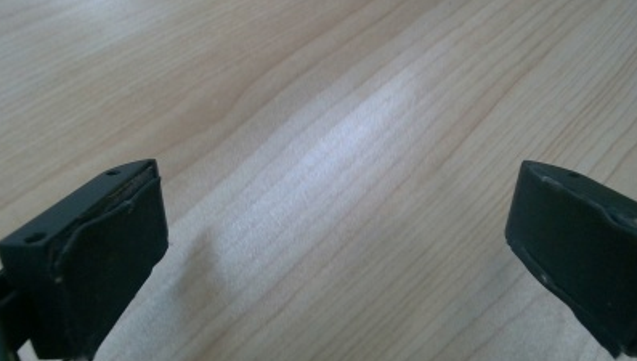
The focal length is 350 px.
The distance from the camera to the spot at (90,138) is 5 inches.
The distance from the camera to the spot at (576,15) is 6 inches.
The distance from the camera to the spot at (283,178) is 5 inches.
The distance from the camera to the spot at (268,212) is 5 inches.
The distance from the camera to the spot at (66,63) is 5 inches.
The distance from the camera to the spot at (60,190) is 5 inches.
